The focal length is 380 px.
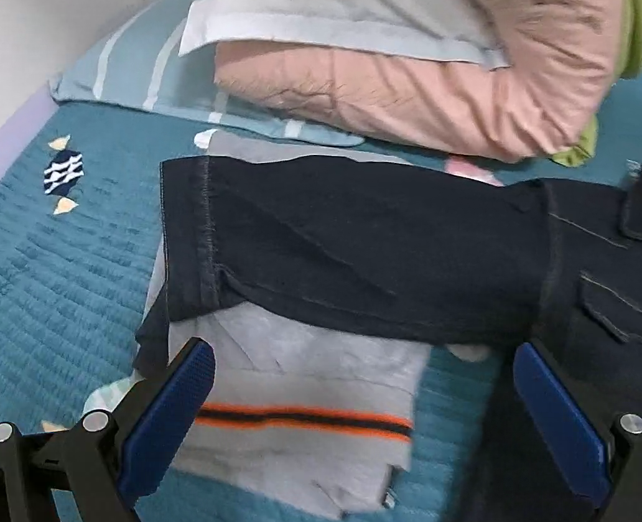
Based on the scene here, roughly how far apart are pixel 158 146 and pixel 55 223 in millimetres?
156

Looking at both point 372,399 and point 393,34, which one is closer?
point 372,399

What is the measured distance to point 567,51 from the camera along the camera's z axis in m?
0.258

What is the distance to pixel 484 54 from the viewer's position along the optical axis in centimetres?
31.7

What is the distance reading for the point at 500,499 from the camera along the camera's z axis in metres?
0.206

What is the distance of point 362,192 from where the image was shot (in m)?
0.302

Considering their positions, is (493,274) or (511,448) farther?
(493,274)

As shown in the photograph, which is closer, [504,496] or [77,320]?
[504,496]

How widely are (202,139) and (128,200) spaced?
11.4cm

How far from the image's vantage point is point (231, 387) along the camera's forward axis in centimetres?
25.1

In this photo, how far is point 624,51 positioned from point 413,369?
46.7 centimetres

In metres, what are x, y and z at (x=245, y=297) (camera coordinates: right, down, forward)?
(-0.055, 0.026, 0.271)

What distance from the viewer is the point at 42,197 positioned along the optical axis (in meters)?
0.377

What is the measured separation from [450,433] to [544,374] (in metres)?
0.189

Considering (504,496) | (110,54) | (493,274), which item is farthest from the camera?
(110,54)

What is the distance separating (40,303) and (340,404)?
0.308m

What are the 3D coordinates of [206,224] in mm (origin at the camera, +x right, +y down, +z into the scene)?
(-86, -26, 275)

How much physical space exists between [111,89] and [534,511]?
2.178 ft

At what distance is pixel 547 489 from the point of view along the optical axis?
20.7 centimetres

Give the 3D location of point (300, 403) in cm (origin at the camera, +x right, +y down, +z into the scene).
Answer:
(-1.5, 9.4, 24.0)

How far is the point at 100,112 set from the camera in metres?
0.455

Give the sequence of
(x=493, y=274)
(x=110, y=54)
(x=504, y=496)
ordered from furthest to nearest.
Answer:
(x=110, y=54) > (x=493, y=274) > (x=504, y=496)

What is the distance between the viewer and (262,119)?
1.399 ft
